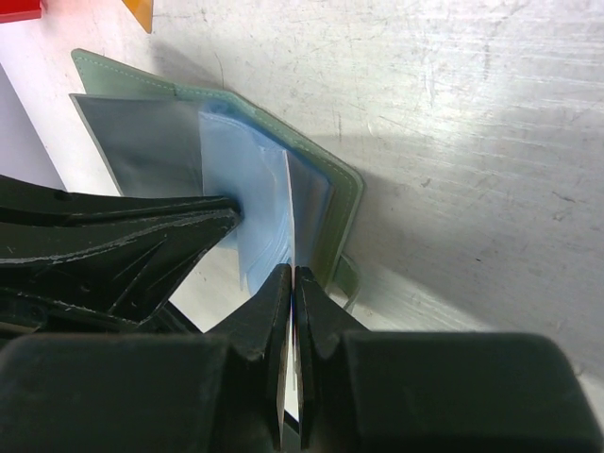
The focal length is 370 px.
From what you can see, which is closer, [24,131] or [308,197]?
[308,197]

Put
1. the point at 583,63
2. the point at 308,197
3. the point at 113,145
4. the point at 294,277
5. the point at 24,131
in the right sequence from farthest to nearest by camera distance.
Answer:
the point at 24,131, the point at 113,145, the point at 308,197, the point at 294,277, the point at 583,63

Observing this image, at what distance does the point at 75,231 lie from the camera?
0.525ft

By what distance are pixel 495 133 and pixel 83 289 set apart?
18.0 centimetres

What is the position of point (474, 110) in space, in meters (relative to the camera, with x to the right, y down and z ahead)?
(0.045, -0.030, 0.095)

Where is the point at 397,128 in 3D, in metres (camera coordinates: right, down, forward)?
(0.030, -0.030, 0.114)

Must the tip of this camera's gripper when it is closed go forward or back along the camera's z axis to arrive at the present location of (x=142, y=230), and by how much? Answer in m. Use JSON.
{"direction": "forward", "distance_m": 0.022}

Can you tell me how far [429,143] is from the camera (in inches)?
4.29

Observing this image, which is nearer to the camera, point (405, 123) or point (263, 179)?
point (405, 123)

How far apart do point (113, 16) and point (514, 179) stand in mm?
227

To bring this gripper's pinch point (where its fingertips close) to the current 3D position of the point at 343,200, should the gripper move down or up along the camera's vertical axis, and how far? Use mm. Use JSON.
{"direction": "up", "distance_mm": 28}

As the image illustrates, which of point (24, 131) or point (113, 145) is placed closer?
point (113, 145)

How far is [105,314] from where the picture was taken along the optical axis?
18.0 centimetres

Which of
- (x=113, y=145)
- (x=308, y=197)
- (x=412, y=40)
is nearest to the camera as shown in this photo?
(x=412, y=40)

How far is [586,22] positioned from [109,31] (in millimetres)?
244

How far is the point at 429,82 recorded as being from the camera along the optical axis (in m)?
0.10

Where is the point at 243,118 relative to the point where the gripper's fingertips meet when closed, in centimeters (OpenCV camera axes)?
(-2.2, -6.6, 1.4)

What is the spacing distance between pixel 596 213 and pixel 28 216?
0.20 metres

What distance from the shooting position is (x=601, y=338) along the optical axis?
9.9 centimetres

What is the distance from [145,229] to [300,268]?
8.2 centimetres

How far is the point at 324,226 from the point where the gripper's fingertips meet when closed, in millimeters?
25

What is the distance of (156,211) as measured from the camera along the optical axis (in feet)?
0.59

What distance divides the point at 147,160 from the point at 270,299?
13.1 centimetres

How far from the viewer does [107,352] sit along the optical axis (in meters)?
0.03

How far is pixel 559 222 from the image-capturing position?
0.306 ft

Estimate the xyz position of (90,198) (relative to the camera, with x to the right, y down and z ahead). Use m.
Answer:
(-0.100, -0.013, 0.175)

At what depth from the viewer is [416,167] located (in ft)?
0.38
